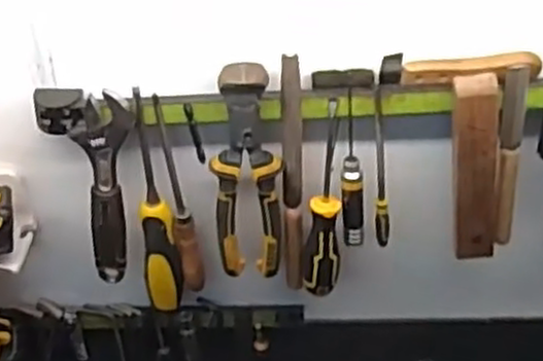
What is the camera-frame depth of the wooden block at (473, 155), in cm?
61.6
